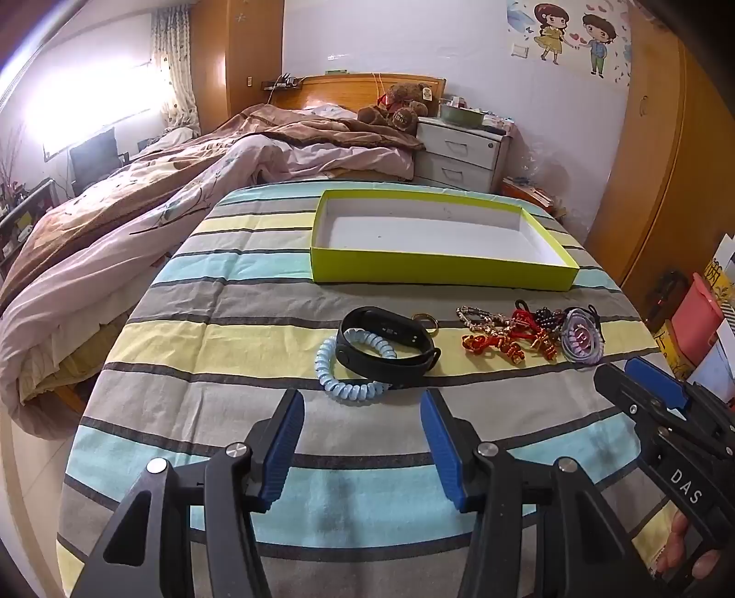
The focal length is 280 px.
Question: What is the depth value of the point at (239,410)? Answer in a sentence.
Answer: The point at (239,410) is at a depth of 6 inches.

Question: When you look at this picture and think about how far things are from the camera, which would you say is nearer, the point at (386,150) or the point at (478,395)? Answer in a sentence.
Answer: Of the point at (478,395) and the point at (386,150), the one nearer the lens is the point at (478,395).

Question: Compare the point at (149,385) with the point at (221,257): which one is closer to the camera? Answer in a sentence.
Answer: From the camera's viewpoint, the closer of the point at (149,385) and the point at (221,257) is the point at (149,385).

Question: I want to know how far the point at (176,447) is from the camera. Answer in a sentence.
Answer: The depth of the point at (176,447) is 5 inches.

Question: What is the depth value of the point at (466,423)? Answer in a sentence.
Answer: The depth of the point at (466,423) is 4 inches.

Question: Measure the straight-line distance from the point at (478,395) to the point at (466,423). Answer in a sentence.
Answer: The direct distance between the point at (478,395) and the point at (466,423) works out to 4 inches.

